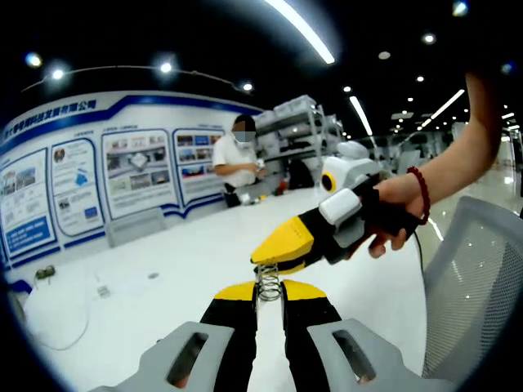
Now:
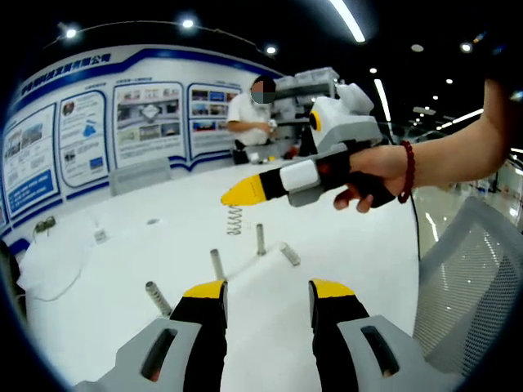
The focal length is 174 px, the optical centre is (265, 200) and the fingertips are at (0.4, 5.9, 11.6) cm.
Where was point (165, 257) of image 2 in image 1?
[170, 311]
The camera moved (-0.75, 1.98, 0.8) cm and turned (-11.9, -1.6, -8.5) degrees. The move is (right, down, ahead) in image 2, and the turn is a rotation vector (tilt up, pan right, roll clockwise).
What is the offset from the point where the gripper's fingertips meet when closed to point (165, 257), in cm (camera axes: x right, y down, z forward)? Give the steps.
In image 1: (170, 311)
Lens distortion: too large to triangulate
Estimated depth ≈ 27.9 cm
Right of the camera ≈ -19.0 cm
Down from the camera ≈ 11.0 cm
Offset = (right, down, depth) - fingertips = (-19.0, 11.0, 27.9) - (0.4, 5.9, 11.6) = (-19.4, 5.1, 16.3) cm
Between the fingers? no
